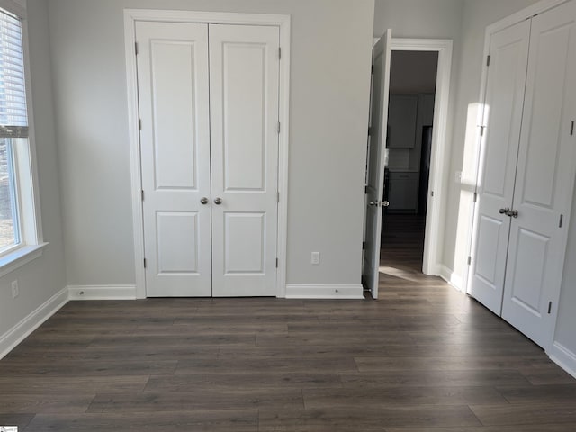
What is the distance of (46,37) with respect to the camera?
10.9ft

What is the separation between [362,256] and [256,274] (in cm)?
109

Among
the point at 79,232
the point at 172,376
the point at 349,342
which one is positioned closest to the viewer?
the point at 172,376

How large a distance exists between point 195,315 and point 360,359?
1452 millimetres

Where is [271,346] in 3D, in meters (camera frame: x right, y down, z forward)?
(-0.12, 0.94, 2.95)

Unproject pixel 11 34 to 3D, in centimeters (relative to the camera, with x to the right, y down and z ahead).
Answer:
(-194, -127, 287)

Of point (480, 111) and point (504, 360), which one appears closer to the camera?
point (504, 360)

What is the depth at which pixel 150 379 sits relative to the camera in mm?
2514

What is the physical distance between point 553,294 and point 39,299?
385cm

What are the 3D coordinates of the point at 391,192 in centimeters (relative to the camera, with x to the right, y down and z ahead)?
(217, -50, 861)

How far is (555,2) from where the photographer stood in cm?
285

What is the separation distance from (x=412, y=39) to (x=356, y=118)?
3.99 ft

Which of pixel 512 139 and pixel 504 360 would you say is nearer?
pixel 504 360

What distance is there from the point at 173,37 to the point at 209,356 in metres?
2.59

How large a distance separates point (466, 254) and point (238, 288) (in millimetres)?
2255

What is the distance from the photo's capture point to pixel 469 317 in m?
3.52

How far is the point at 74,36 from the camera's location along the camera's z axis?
134 inches

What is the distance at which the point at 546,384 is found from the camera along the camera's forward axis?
2.53 meters

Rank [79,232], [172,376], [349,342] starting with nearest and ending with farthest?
[172,376] < [349,342] < [79,232]

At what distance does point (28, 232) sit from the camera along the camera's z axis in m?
3.19

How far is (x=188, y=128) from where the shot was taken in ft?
11.8

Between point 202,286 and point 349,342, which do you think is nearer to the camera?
point 349,342

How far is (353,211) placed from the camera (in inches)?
149
